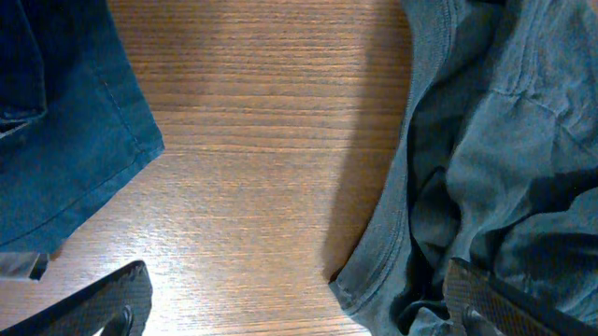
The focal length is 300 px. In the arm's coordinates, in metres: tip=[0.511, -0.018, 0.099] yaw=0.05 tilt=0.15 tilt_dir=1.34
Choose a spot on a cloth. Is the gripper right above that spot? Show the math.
Cloth: at (81, 136)
Going straight down, the gripper lands at: (292, 172)
Gap right in the image ~ -0.084 m
Gap up in the image ~ 0.036 m
Image right, in the arm's axes = (cos(yaw), sin(yaw)) = (cos(0.05), sin(0.05)) = (0.999, 0.050)
Image up, in the arm's axes = (-sin(yaw), cos(yaw)) = (-0.050, 0.999)
Move = gap right * image right + gap up * image up = -0.084 * (0.999, 0.050) + 0.036 * (-0.050, 0.999) = (-0.086, 0.032) m
Goal = tip + move = (0.511, -0.018) + (-0.086, 0.032) = (0.425, 0.014) m
Length of the move = sqrt((-0.086)**2 + 0.032**2) = 0.092 m
Lined up (within 0.02 m)? 0.092 >= 0.02, so no
